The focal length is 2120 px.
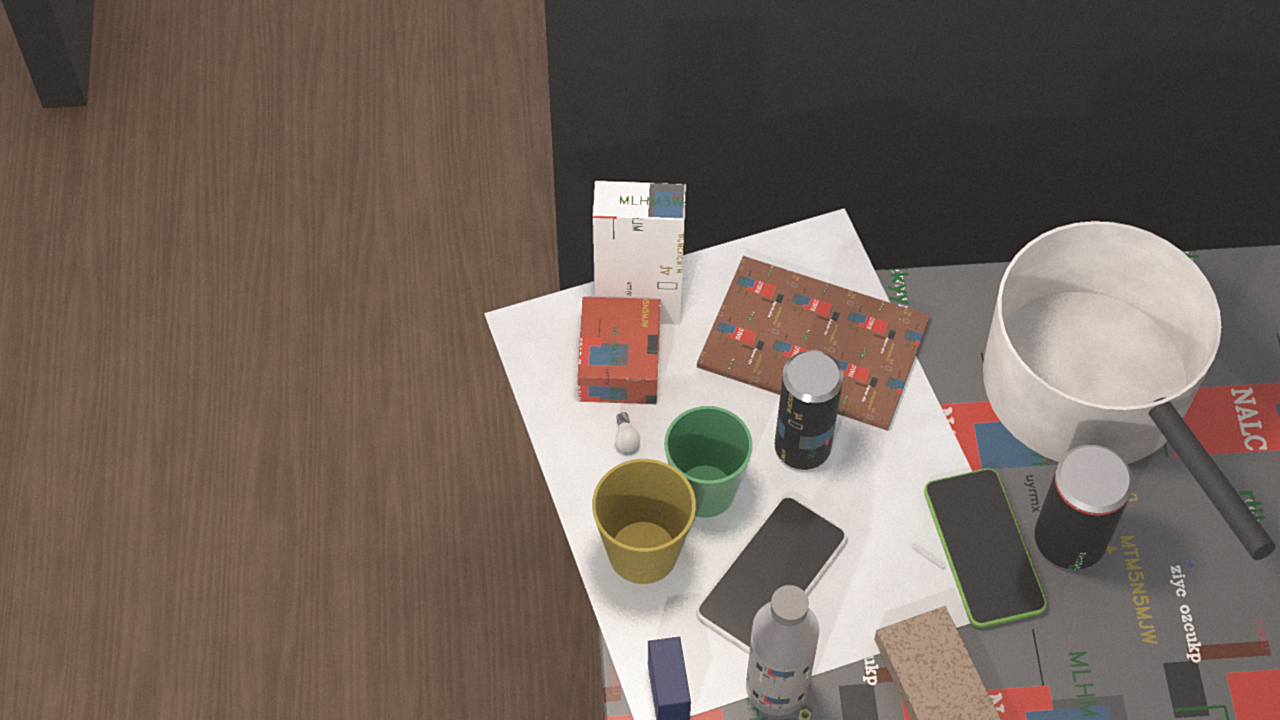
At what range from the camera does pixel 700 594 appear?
1.89 meters

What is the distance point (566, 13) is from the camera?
2.22 meters

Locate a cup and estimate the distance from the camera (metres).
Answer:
[643, 518], 1.914 metres

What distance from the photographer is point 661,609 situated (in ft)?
6.17

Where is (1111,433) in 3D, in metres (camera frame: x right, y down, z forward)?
(0.422, 0.066, 1.894)

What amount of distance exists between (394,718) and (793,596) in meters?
1.22

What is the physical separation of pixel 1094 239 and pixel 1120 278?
0.06m

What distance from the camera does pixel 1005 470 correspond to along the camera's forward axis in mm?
1953

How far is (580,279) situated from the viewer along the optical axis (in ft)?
8.71

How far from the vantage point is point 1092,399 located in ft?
6.52

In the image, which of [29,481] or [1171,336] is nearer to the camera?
[1171,336]

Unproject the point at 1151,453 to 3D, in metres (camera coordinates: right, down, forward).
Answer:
(0.474, 0.087, 1.962)

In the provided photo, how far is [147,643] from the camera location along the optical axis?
2.85m

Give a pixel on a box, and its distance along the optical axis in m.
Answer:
(619, 350), 1.962 m

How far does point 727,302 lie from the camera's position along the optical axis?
2034 millimetres

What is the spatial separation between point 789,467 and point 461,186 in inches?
54.93

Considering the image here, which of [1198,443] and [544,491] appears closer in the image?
[1198,443]

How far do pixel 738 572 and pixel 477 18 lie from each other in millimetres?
1722
